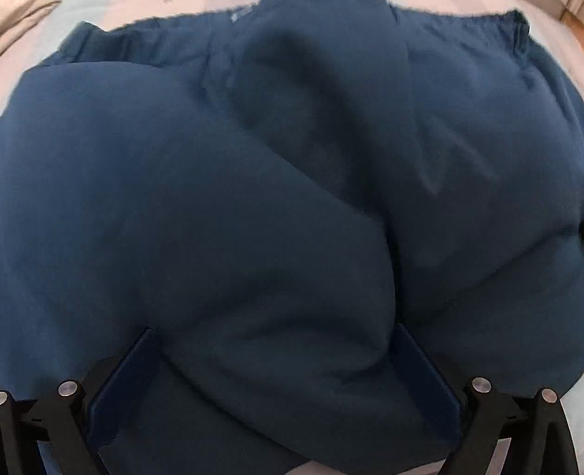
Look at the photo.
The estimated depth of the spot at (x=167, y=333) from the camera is 3.6 inches.
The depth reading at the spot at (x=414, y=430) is 3.2 inches.
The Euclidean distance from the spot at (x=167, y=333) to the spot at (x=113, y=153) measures 2.9 inches.
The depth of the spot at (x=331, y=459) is 3.3 inches.
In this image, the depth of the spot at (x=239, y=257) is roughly 3.5 inches.
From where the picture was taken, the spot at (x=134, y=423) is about 3.1 inches away.
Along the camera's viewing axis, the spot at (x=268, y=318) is 3.5 inches out.
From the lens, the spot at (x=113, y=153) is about 3.8 inches away.
